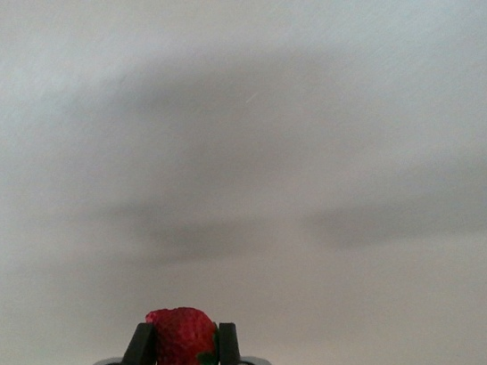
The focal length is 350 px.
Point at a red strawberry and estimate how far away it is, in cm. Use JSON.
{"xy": [187, 355], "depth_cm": 14.3}
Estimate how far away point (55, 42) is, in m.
0.234
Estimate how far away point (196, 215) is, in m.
0.270
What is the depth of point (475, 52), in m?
0.185
